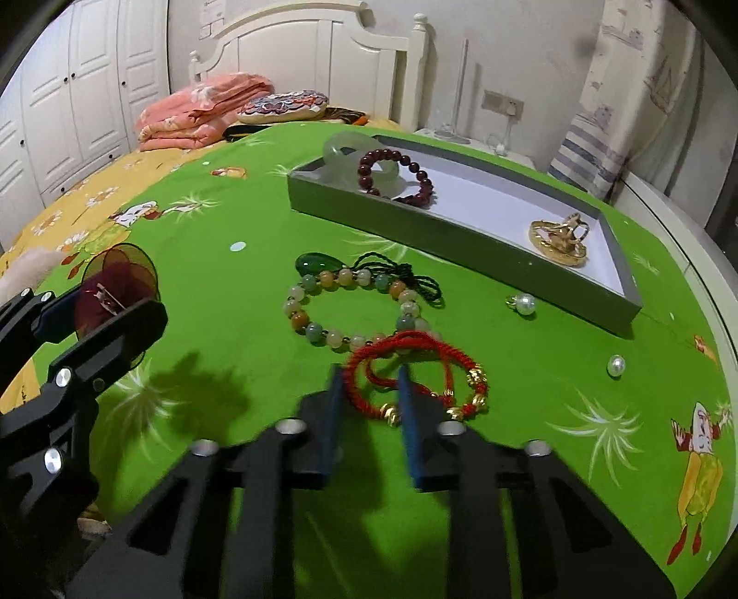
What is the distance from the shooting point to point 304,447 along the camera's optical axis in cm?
6.9

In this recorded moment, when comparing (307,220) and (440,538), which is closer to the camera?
(440,538)

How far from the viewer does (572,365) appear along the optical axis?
0.138 m

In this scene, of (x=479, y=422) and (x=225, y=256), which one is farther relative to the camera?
(x=225, y=256)

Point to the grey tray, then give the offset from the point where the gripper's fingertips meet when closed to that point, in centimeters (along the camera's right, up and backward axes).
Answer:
(457,251), offset (5.7, 7.2, -5.4)

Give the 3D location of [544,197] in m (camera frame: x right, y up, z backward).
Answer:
(0.197, 0.121, -0.262)

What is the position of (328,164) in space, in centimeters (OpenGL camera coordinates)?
(-3.8, 12.5, -23.1)

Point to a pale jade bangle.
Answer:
(351, 159)

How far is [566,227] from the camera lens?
0.204 meters

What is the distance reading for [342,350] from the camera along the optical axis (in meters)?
0.141

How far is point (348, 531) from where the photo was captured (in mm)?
84

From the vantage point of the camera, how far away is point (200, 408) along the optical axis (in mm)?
111

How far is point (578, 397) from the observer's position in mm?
124

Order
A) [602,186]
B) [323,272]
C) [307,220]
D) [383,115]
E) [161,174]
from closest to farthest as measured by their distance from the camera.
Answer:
1. [323,272]
2. [307,220]
3. [602,186]
4. [161,174]
5. [383,115]

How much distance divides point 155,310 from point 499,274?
193mm

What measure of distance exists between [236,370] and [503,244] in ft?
0.551

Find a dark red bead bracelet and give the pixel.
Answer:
(397,173)

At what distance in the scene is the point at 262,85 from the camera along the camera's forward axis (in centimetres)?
107.2

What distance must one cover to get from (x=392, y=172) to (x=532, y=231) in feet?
0.457

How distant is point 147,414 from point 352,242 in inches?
6.76

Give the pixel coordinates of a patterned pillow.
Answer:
[286, 106]

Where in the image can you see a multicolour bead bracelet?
[351, 304]
